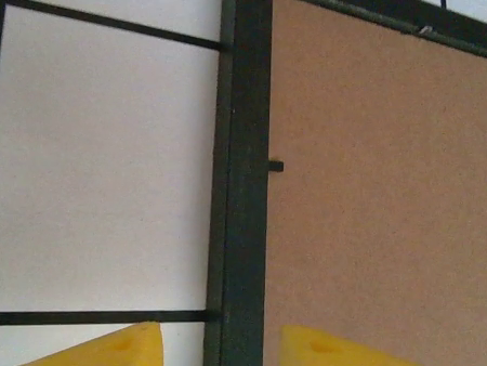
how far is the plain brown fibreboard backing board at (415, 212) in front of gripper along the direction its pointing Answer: Approx. 3.8in.
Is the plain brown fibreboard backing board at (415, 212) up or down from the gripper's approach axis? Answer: Down.
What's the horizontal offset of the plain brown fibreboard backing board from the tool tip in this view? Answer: Right 3.4in.
